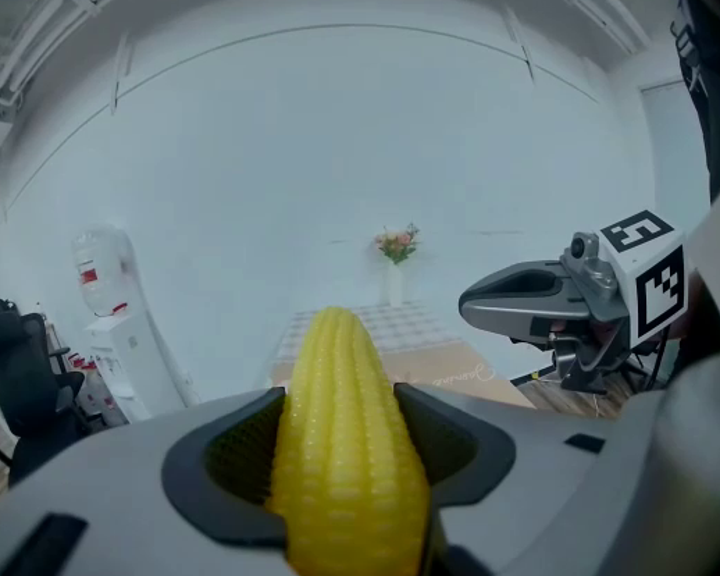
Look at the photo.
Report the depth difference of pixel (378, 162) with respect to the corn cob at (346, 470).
737 mm
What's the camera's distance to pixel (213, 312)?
900 mm
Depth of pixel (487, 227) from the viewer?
925 mm
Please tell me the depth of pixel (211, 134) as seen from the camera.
683 mm
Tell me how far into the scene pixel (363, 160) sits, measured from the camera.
804 mm
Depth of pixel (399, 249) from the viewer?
810 mm
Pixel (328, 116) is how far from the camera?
735 mm
